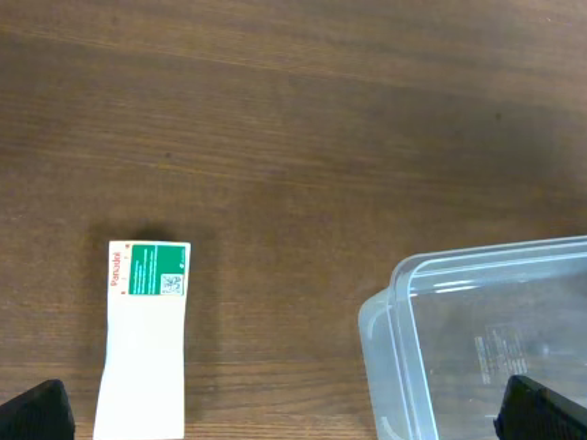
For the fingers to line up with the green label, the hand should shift 8.3 cm left.
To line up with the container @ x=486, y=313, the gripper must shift right.
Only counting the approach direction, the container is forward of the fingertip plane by 21.7 cm.
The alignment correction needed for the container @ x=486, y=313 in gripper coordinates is 15.5 cm right and 12.7 cm down.
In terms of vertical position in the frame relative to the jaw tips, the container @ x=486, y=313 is further up.
